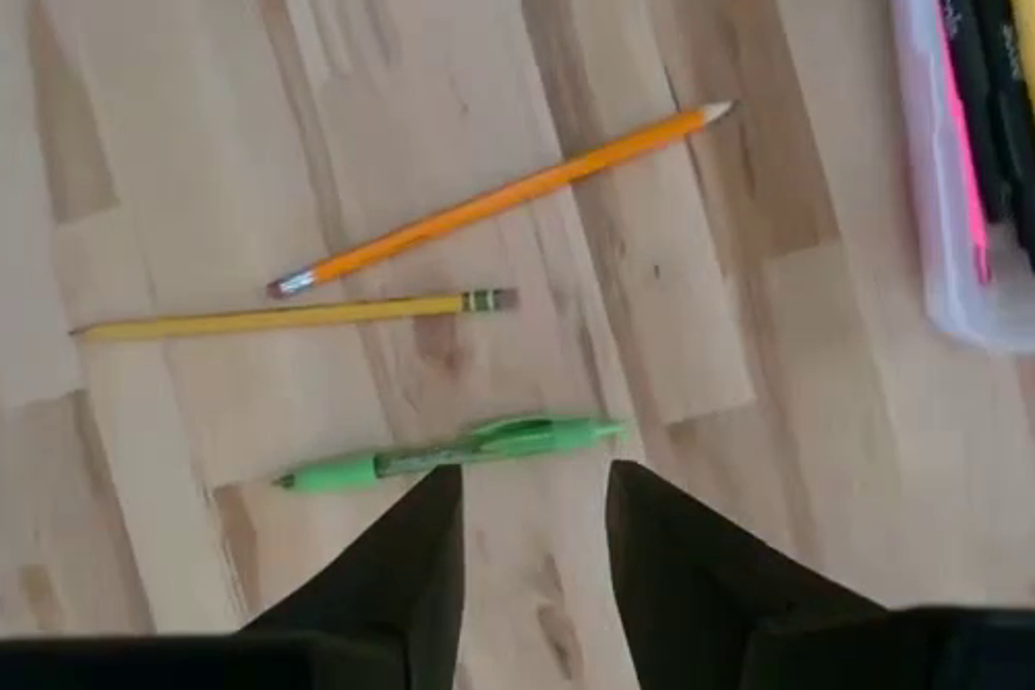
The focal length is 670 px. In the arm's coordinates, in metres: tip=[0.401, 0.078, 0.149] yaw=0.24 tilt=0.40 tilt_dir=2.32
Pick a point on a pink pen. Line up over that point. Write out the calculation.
Pink pen: at (955, 100)
Spot straight below the gripper: (576, 418)
Offset right in the image ≈ 0.125 m
Offset up in the image ≈ 0.108 m
Image right, in the arm's axes = (cos(yaw), sin(yaw)) = (cos(0.24), sin(0.24)) = (0.971, 0.238)
Image up, in the arm's axes = (-sin(yaw), cos(yaw)) = (-0.238, 0.971)
Move = offset right * image right + offset up * image up = 0.125 * (0.971, 0.238) + 0.108 * (-0.238, 0.971) = (0.096, 0.135) m
Goal = tip + move = (0.401, 0.078) + (0.096, 0.135) = (0.497, 0.213) m
Length of the move = sqrt(0.096^2 + 0.135^2) = 0.166 m
Lined up already (within 0.02 m)? 0.166 >= 0.02, so no
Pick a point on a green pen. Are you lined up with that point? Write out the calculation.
Green pen: at (522, 436)
Spot straight below the gripper: (576, 418)
Offset right in the image ≈ -0.020 m
Offset up in the image ≈ -0.007 m
Image right, in the arm's axes = (cos(yaw), sin(yaw)) = (cos(0.24), sin(0.24)) = (0.971, 0.238)
Image up, in the arm's axes = (-sin(yaw), cos(yaw)) = (-0.238, 0.971)
Move = offset right * image right + offset up * image up = -0.020 * (0.971, 0.238) + (-0.007) * (-0.238, 0.971) = (-0.018, -0.012) m
Goal = tip + move = (0.401, 0.078) + (-0.018, -0.012) = (0.383, 0.066) m
Length of the move = sqrt((-0.018)^2 + (-0.012)^2) = 0.022 m
Lined up (within 0.02 m)? 0.022 >= 0.02, so no
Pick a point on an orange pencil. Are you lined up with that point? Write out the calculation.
Orange pencil: at (688, 123)
Spot straight below the gripper: (576, 418)
Offset right in the image ≈ 0.040 m
Offset up in the image ≈ 0.108 m
Image right, in the arm's axes = (cos(yaw), sin(yaw)) = (cos(0.24), sin(0.24)) = (0.971, 0.238)
Image up, in the arm's axes = (-sin(yaw), cos(yaw)) = (-0.238, 0.971)
Move = offset right * image right + offset up * image up = 0.040 * (0.971, 0.238) + 0.108 * (-0.238, 0.971) = (0.013, 0.114) m
Goal = tip + move = (0.401, 0.078) + (0.013, 0.114) = (0.414, 0.192) m
Length of the move = sqrt(0.013^2 + 0.114^2) = 0.115 m
Lined up (within 0.02 m)? 0.115 >= 0.02, so no
